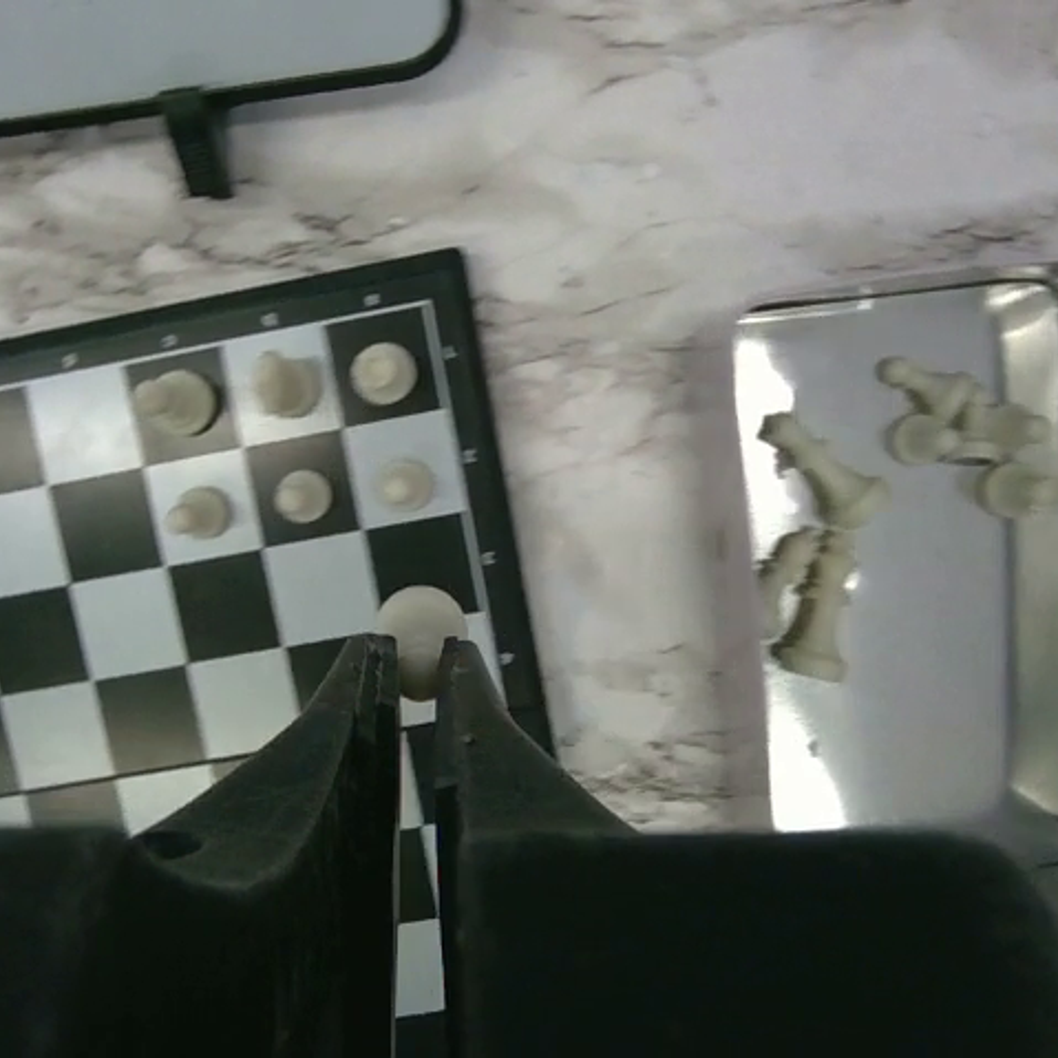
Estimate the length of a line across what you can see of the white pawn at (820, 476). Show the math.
Actual span ≈ 4.2 cm
Edges: (760, 432), (872, 515)
Span in pixels = √((872 − 760)² + (515 − 432)²) = 139 px
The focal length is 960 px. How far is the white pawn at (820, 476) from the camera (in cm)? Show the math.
Depth = focal length × actual span / span in pixels = 960 × 4.2 / 139 = 29.0 cm
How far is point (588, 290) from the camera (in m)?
0.302
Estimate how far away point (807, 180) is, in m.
0.295
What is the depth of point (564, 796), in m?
0.085
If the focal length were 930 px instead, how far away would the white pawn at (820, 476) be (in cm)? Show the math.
Depth = focal length × actual span / span in pixels = 930 × 4.2 / 139 = 28.1 cm
